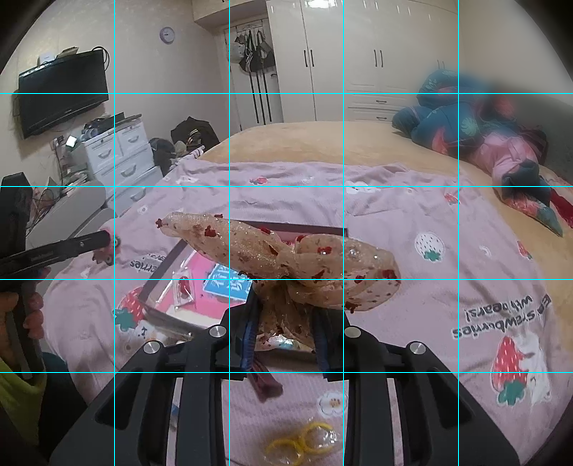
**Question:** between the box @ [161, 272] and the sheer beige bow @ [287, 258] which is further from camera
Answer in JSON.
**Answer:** {"estimate": "box"}

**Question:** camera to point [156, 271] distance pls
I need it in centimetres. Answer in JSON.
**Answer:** {"estimate_cm": 33.4}

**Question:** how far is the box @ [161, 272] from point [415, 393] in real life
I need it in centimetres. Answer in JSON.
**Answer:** {"estimate_cm": 39.4}

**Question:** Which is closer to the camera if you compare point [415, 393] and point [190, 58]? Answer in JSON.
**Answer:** {"estimate": "point [415, 393]"}

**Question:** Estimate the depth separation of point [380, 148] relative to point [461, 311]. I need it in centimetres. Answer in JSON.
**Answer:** {"estimate_cm": 64.6}

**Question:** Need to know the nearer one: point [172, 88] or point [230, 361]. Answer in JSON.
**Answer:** {"estimate": "point [230, 361]"}

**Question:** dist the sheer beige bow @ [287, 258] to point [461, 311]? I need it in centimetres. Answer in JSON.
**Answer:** {"estimate_cm": 31.7}

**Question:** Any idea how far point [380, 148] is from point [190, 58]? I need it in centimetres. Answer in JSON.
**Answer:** {"estimate_cm": 266.4}

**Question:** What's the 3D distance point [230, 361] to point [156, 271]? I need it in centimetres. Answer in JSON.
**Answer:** {"estimate_cm": 33.9}

